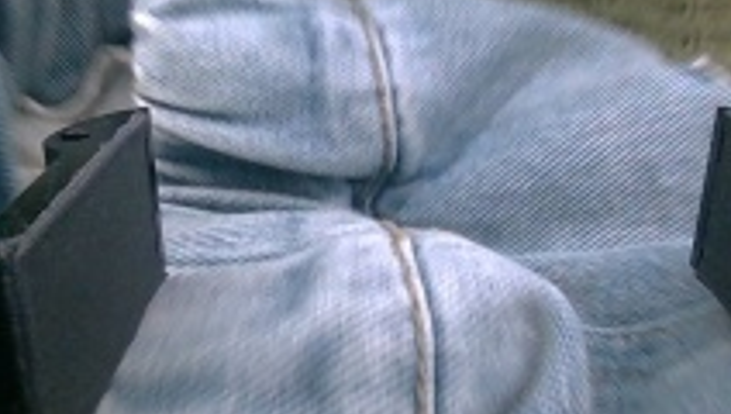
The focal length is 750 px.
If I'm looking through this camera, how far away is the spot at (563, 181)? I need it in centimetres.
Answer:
The camera is 17.1 cm from the spot at (563, 181).
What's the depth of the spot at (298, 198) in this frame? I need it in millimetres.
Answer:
179 mm or so.
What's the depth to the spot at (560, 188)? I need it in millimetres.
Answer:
Its depth is about 171 mm.
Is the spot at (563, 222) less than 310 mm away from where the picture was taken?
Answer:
yep
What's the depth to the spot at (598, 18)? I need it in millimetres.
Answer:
200 mm.
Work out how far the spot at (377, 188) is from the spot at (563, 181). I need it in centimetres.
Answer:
That's roughly 4.3 cm.
